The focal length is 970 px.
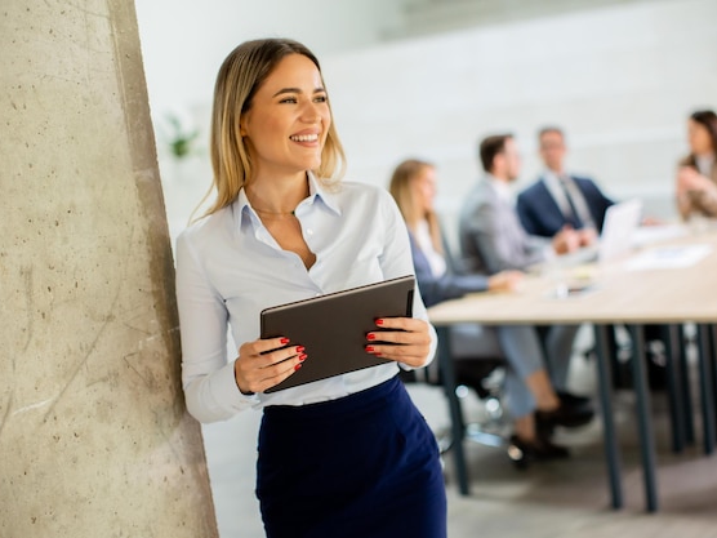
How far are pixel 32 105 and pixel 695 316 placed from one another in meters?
2.30

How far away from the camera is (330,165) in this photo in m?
2.03

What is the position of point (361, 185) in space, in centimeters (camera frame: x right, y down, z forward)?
(1, -17, 199)

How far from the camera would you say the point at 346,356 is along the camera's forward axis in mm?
1779

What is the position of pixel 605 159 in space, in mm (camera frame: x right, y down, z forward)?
(1960, -870, 7633)

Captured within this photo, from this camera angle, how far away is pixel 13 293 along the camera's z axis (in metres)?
1.69

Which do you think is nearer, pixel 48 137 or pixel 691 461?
pixel 48 137

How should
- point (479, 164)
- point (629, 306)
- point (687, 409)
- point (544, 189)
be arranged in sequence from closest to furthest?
point (629, 306) → point (687, 409) → point (544, 189) → point (479, 164)

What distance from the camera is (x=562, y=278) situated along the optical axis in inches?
171

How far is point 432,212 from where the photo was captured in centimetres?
450

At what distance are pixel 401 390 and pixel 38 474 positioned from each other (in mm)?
716

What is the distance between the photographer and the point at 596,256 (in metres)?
4.94

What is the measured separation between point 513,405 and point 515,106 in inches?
166

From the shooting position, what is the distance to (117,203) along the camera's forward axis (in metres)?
1.91

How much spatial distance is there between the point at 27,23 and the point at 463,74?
6.81 meters

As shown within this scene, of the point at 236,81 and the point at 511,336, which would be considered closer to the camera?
the point at 236,81

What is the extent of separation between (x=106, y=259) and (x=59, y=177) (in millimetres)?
189

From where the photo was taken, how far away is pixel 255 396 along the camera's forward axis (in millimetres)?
1896

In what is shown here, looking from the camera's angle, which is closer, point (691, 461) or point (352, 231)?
point (352, 231)

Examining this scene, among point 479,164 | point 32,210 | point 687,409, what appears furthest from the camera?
point 479,164

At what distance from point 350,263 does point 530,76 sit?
21.1 ft

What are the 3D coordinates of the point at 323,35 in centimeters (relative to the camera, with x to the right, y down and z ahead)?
(-34, -224, 927)

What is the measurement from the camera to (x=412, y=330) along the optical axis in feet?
5.92
